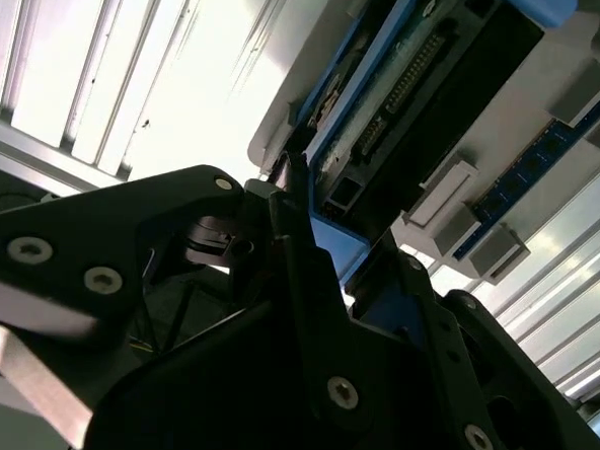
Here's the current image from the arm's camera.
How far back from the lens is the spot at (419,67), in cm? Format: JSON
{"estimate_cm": 9.9}

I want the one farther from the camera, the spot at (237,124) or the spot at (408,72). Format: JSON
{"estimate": "spot at (237,124)"}

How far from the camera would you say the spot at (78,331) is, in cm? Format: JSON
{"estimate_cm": 6.1}

